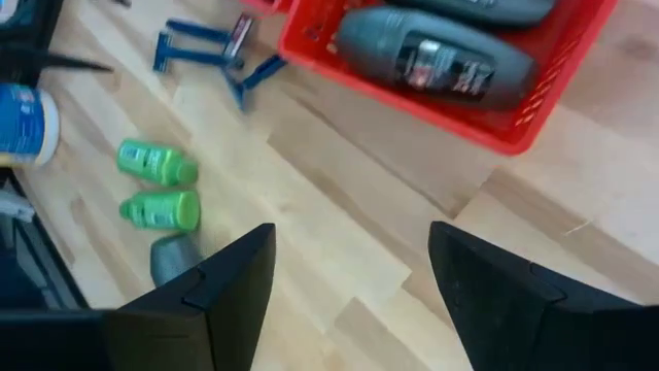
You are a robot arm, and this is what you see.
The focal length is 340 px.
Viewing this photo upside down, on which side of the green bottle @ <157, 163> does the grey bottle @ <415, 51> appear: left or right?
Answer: left
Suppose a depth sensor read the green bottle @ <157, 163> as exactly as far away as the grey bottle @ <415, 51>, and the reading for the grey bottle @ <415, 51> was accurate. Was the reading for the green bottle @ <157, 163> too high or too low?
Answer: too low
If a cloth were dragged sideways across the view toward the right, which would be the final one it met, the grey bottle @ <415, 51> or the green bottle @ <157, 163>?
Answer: the grey bottle
